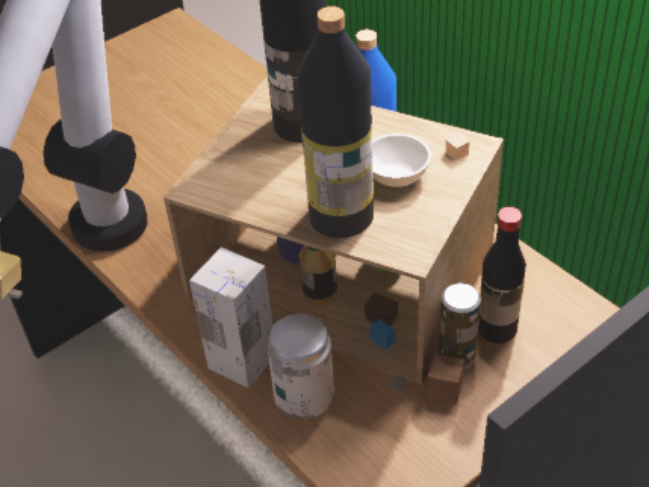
Please compare the surface at (631,474) and the block at (445,378) and say which is nearer to the camera. The surface at (631,474).
The surface at (513,286) is how far from the camera in m? Roughly 1.41 m.
From the camera's point of view, which is nearer: the bottle at (318,276) or the surface at (142,328)? The bottle at (318,276).
What depth would a depth sensor at the camera report for the can at (460,322) in m? Roughly 1.38 m.
